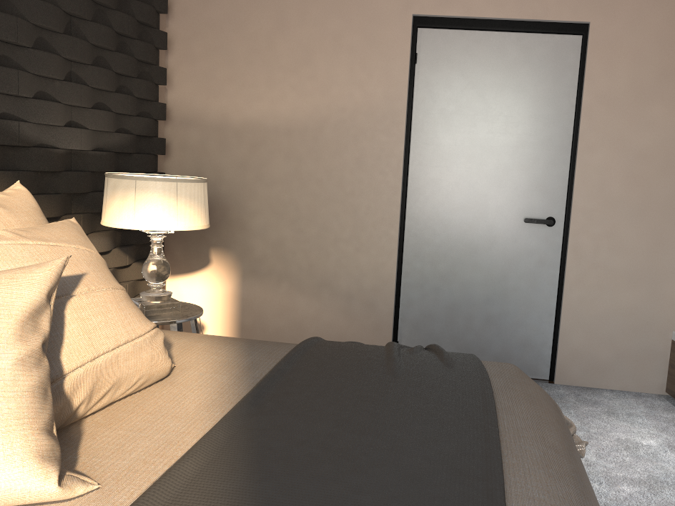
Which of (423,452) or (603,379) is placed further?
(603,379)

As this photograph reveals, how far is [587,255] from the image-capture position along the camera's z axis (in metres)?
3.50

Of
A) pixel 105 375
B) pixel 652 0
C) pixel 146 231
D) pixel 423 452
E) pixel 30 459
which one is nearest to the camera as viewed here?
pixel 30 459

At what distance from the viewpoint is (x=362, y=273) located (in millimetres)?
3825

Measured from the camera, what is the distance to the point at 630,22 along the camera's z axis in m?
3.30

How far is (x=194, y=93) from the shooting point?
3933 millimetres

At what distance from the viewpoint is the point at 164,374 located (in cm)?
168

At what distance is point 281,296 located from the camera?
13.0ft

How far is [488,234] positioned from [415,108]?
0.86 m

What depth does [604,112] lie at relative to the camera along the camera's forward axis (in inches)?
133

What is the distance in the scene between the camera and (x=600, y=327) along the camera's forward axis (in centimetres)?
353

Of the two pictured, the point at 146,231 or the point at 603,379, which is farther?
the point at 603,379

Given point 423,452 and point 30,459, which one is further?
point 423,452

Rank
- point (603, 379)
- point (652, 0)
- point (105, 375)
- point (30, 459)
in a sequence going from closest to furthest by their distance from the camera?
point (30, 459) < point (105, 375) < point (652, 0) < point (603, 379)

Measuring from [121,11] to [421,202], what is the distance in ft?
6.17

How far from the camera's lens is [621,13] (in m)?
3.30

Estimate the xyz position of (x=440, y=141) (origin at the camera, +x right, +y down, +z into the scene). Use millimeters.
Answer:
(605, -662, 3673)

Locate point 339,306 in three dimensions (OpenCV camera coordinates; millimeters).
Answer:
(13, 326, 3884)

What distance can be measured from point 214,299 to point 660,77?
294 centimetres

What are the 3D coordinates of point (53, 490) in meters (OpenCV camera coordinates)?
(-0.46, 0.39, 1.09)

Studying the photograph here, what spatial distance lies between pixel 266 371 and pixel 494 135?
234 cm

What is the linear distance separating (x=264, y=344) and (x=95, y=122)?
1.68 meters

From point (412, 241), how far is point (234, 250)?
3.62 feet
